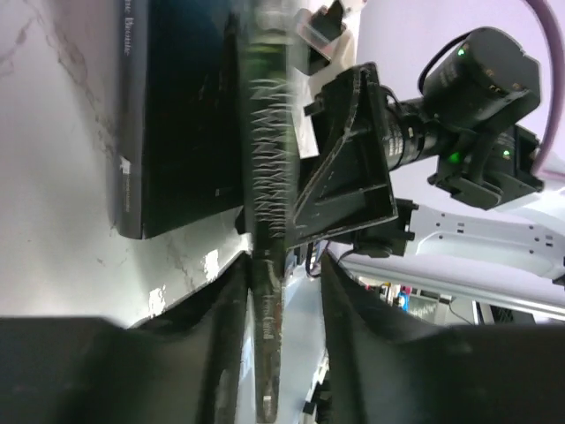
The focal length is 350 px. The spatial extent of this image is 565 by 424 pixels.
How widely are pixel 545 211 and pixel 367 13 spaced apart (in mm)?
542

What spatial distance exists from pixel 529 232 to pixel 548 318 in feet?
1.61

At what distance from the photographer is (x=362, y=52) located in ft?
2.36

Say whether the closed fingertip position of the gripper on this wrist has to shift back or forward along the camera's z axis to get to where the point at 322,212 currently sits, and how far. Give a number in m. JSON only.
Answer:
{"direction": "forward", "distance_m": 0.075}

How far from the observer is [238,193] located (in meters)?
0.24

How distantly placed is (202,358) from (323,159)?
16.9 cm

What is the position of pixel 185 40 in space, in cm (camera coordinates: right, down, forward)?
(-4.9, -8.2, 16.4)

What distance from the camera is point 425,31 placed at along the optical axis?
2.216ft

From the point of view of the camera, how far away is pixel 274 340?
0.14 m

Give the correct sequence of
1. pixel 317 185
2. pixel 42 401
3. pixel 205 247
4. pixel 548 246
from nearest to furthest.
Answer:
pixel 42 401 < pixel 317 185 < pixel 205 247 < pixel 548 246

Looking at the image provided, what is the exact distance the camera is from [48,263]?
139 mm

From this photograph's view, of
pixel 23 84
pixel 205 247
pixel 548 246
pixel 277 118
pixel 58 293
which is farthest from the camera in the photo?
pixel 548 246

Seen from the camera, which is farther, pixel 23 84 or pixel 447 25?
pixel 447 25

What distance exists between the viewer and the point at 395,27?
68.7 centimetres

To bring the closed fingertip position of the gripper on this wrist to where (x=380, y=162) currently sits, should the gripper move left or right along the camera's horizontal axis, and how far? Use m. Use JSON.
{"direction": "right", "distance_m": 0.062}

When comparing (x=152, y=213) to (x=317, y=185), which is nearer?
(x=152, y=213)

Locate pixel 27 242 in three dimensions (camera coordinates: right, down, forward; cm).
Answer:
(-9.8, 1.1, 12.9)

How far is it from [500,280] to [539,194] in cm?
58.4

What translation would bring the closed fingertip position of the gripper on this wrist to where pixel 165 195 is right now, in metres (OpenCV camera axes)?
(-0.059, -0.027, 0.023)

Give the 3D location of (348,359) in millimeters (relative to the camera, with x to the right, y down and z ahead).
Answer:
(14, 34, 80)

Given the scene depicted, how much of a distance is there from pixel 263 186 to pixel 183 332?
5.0cm

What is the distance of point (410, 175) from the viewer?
0.80 metres

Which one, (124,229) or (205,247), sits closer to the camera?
(124,229)

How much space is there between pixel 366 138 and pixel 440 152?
124 mm

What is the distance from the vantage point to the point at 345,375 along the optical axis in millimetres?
84

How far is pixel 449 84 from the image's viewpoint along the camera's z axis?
0.823 ft

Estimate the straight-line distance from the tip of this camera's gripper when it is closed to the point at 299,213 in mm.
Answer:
72
